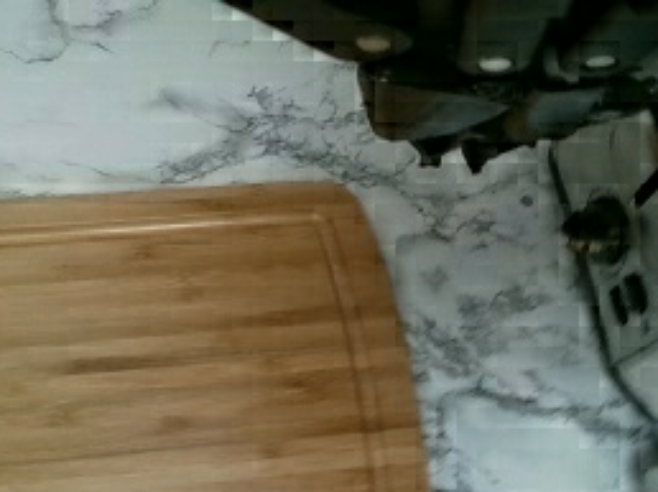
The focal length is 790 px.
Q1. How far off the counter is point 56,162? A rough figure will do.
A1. About 0 inches.

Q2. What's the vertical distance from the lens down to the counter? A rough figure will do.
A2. About 14 inches.

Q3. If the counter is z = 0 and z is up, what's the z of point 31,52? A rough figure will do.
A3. About 0 inches.

